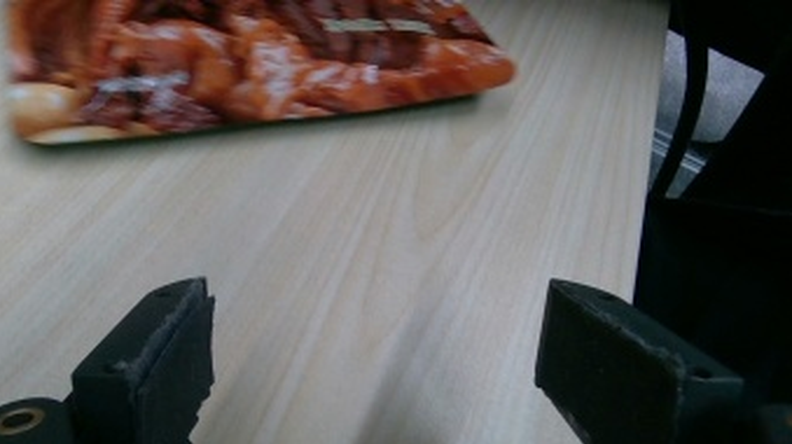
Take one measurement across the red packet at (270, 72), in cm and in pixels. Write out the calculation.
True size ≈ 16.3 cm
Opposite edges: (10, 72), (515, 72)
Size in pixels = 515 - 10 = 505 px
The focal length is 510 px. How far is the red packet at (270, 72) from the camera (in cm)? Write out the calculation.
Depth = focal length × true size / size in pixels = 510 × 16.3 / 505 = 16.5 cm
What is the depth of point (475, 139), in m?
0.18
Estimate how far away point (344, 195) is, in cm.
15.3
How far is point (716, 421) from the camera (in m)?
0.06
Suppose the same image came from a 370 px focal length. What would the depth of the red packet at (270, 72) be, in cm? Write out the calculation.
Depth = focal length × true size / size in pixels = 370 × 16.3 / 505 = 11.9 cm
